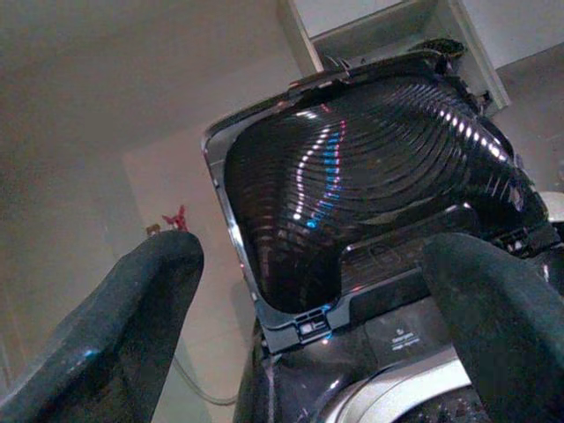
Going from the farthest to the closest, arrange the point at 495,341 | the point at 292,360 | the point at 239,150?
the point at 239,150, the point at 292,360, the point at 495,341

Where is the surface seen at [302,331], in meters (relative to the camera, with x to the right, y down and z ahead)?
(0.030, 0.184, 0.562)

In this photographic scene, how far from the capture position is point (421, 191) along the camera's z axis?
0.56 meters

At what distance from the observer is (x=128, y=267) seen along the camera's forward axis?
74 millimetres

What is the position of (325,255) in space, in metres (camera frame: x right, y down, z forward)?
(0.065, 0.063, 0.553)

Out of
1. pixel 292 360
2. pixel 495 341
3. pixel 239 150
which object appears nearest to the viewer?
pixel 495 341

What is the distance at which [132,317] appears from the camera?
65 mm

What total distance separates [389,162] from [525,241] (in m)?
0.26

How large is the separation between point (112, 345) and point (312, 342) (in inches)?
21.20

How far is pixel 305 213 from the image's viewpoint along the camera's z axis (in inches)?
22.13

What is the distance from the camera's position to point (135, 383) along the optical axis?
0.07 meters

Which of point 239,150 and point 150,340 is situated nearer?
point 150,340

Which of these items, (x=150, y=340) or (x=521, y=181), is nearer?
(x=150, y=340)

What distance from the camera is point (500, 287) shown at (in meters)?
0.07

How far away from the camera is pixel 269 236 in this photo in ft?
1.86

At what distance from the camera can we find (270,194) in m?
0.58

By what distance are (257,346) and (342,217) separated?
9.49 inches

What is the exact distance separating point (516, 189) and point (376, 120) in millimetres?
248

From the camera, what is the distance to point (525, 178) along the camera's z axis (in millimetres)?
574

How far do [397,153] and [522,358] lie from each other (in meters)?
0.54

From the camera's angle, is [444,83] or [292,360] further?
[444,83]

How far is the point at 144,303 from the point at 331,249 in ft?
1.62

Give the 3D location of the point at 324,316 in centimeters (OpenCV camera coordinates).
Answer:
(6.5, 16.1, 56.6)
